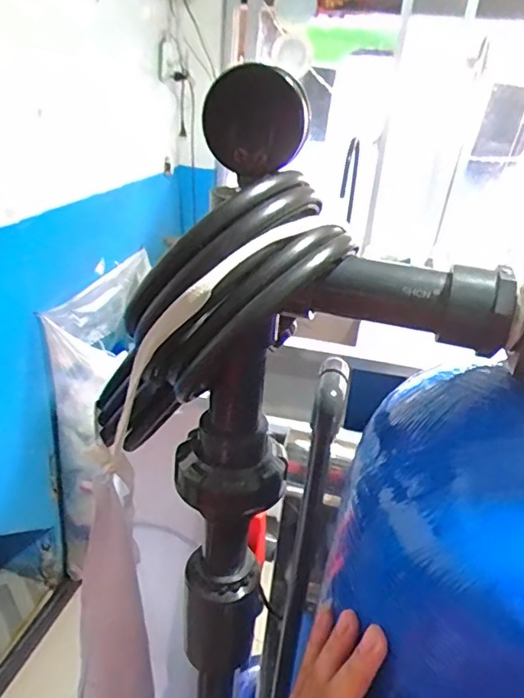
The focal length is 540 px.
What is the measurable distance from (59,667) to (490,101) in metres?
2.52

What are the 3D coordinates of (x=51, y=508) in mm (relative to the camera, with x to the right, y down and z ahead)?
(-646, 491, 1643)

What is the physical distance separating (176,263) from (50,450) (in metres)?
1.47

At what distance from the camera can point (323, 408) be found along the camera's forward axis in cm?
47.7

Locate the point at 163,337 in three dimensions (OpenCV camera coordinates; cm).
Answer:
(-4.9, -0.6, 26.6)

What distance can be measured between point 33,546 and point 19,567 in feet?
0.42

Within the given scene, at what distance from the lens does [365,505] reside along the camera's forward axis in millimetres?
311

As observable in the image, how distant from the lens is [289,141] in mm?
264

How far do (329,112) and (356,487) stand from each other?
2.23m

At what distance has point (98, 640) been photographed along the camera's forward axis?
0.42 meters

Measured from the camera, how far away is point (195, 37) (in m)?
1.79

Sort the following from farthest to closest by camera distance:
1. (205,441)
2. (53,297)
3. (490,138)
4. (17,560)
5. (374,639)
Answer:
(490,138) > (17,560) > (53,297) > (205,441) > (374,639)

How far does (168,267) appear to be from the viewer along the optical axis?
0.831 feet

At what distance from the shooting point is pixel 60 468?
1595mm

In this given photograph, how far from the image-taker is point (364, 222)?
2.09 m

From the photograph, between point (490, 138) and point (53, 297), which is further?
point (490, 138)

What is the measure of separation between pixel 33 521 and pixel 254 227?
156.5 centimetres

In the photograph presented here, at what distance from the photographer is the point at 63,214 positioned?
4.334ft

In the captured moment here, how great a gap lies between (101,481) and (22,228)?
3.263ft

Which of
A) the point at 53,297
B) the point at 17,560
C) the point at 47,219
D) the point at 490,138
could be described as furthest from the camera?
the point at 490,138

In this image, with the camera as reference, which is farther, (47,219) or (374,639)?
(47,219)

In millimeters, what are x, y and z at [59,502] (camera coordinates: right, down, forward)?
(-629, 479, 1666)

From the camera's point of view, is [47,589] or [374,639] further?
[47,589]
